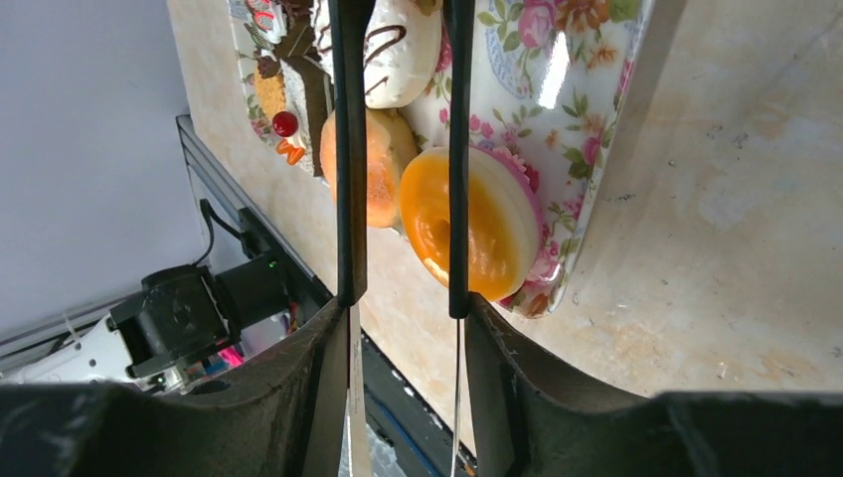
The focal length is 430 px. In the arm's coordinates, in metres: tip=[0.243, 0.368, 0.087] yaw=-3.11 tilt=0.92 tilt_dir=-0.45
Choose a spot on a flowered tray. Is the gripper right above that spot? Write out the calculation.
Flowered tray: pixel (554, 45)
Going straight down, the gripper lands at: (480, 265)
Gap right in the picture ≈ -0.001 m
Gap up in the picture ≈ 0.078 m
Picture right, in the arm's axes = (cos(yaw), sin(yaw)) = (cos(-3.11), sin(-3.11)) = (-1.000, -0.032)
Picture up, in the arm's axes = (-sin(yaw), cos(yaw)) = (0.032, -1.000)
Move = gap right × picture right + gap up × picture up = -0.001 × (-1.000, -0.032) + 0.078 × (0.032, -1.000) = (0.003, -0.078) m
New position = tip + move = (0.243, 0.368) + (0.003, -0.078) = (0.246, 0.290) m
Length of the move = √(0.003² + (-0.078)²) = 0.078 m
Lined up (within 0.02 m)? 0.078 ≥ 0.02, so no
